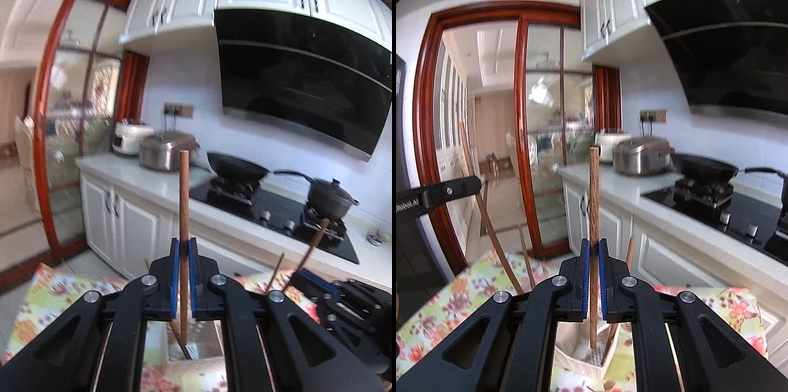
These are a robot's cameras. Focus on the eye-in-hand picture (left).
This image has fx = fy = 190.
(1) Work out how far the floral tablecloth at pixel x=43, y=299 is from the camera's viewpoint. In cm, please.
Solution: 27.4
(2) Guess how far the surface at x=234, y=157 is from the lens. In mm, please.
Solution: 917
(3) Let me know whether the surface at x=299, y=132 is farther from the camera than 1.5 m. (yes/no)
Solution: no
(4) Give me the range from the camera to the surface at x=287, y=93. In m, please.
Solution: 0.723
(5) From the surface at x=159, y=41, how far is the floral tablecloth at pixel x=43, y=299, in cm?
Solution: 138.3
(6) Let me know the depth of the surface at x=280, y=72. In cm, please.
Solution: 66.2
